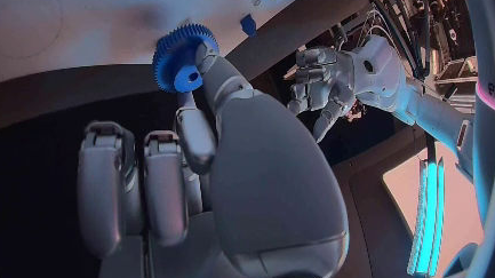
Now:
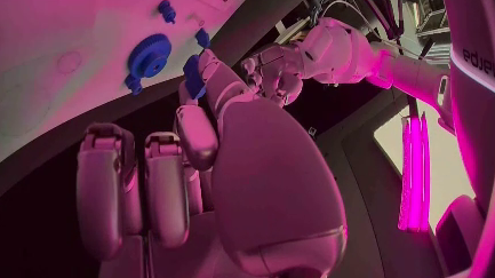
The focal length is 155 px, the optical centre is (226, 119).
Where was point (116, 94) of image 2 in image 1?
[139, 57]
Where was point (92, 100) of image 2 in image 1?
[112, 53]
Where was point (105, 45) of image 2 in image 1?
out of view
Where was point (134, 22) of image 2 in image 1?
out of view
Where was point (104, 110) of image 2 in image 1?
[123, 76]
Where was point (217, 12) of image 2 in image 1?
out of view
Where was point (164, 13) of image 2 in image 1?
out of view
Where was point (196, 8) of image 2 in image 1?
out of view
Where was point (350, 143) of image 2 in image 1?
[357, 182]
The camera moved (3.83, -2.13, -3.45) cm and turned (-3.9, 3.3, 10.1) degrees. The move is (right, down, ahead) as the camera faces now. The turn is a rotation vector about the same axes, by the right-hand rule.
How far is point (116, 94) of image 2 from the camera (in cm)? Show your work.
In image 1: (139, 57)
Lens distortion: too large to triangulate
Depth by eye ≈ 19.4 cm
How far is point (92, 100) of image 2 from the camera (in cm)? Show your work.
In image 1: (112, 53)
Lens distortion: too large to triangulate
Depth by eye ≈ 15.4 cm
